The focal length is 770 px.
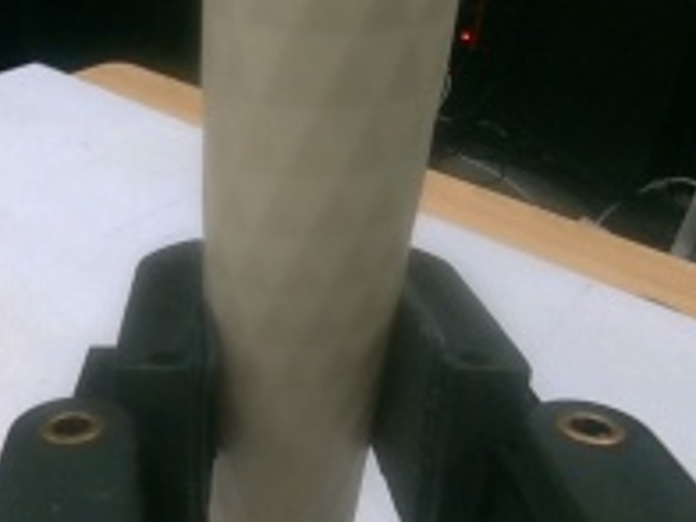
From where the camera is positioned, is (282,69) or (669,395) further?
(669,395)

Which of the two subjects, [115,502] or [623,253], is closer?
[115,502]

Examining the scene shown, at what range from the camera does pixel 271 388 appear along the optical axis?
3.42 inches

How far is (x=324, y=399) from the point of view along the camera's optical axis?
0.290 ft

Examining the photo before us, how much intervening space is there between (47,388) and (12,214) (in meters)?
0.167

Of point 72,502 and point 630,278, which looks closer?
point 72,502

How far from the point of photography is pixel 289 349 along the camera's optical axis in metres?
0.084

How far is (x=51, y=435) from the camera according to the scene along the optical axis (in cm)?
6.6

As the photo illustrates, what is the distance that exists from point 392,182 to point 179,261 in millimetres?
36

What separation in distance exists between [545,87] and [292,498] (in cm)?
197.3

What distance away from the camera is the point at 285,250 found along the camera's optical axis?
0.253ft

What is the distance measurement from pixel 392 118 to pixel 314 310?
0.071 feet

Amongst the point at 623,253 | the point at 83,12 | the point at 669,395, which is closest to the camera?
the point at 669,395

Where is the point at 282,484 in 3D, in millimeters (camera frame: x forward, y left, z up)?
(95, 8, -28)

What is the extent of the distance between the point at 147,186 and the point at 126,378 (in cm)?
45.5

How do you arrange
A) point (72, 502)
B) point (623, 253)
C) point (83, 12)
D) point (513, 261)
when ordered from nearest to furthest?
point (72, 502) → point (513, 261) → point (623, 253) → point (83, 12)

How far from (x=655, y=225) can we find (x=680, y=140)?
19.3cm

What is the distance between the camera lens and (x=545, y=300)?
45.1cm

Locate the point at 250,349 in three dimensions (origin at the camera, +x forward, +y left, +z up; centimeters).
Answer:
(8.5, 1.1, -1.0)

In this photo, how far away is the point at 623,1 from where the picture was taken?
1.737m

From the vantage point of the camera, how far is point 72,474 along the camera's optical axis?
61 millimetres

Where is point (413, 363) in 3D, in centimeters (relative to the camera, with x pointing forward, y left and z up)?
(8.5, -0.7, -1.1)

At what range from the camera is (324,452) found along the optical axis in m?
0.094
